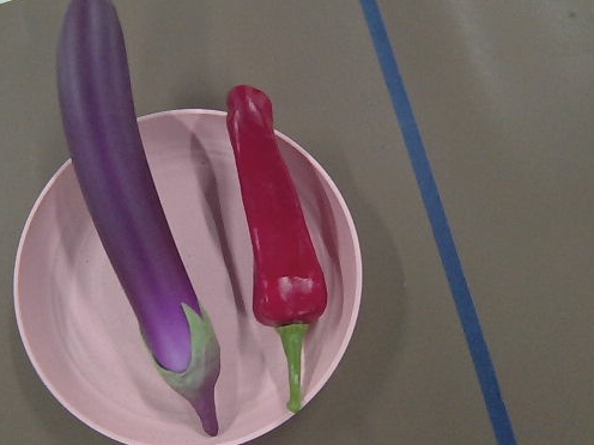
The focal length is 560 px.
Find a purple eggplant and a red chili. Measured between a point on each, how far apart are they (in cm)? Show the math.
Purple eggplant: at (108, 157), depth ≈ 29.2 cm
Red chili: at (289, 282), depth ≈ 29.6 cm
Gap in the image plane ≈ 11.6 cm
Depth gap = 29.6 − 29.2 = 0.4 cm
Distance = √(gap in the image plane² + depth gap²) = √(11.6² + 0.4²) = 11.6 cm
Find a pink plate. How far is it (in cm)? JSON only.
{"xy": [79, 331], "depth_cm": 33.3}
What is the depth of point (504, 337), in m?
0.313
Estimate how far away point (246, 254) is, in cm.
33.5
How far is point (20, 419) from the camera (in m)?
0.334
